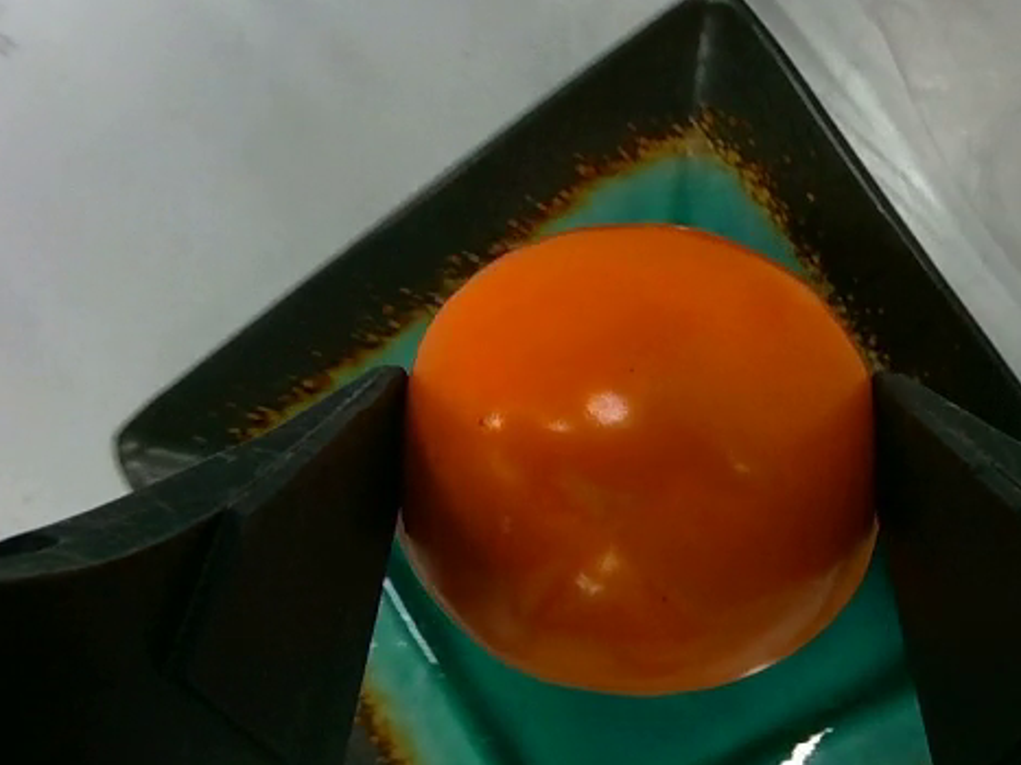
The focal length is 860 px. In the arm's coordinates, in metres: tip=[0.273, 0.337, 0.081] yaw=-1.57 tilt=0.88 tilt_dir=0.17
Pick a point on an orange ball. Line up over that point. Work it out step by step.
Orange ball: at (637, 505)
Going straight down, the gripper lands at: (634, 393)
Error right in the image ≈ 0.008 m
Error up in the image ≈ -0.010 m
Image right, in the arm's axes = (cos(yaw), sin(yaw)) = (cos(-1.57), sin(-1.57)) = (0.001, -1.000)
Image up, in the arm's axes = (-sin(yaw), cos(yaw)) = (1.000, 0.001)
Move = error right · image right + error up · image up = 0.008 · (0.001, -1.000) + (-0.010) · (1.000, 0.001) = (-0.010, -0.008) m
Goal = tip + move = (0.273, 0.337) + (-0.010, -0.008) = (0.263, 0.329) m
Distance to move = √((-0.010)² + (-0.008)²) = 0.013 m
Lined up before the move (within 0.02 m)? 0.013 < 0.02, so yes
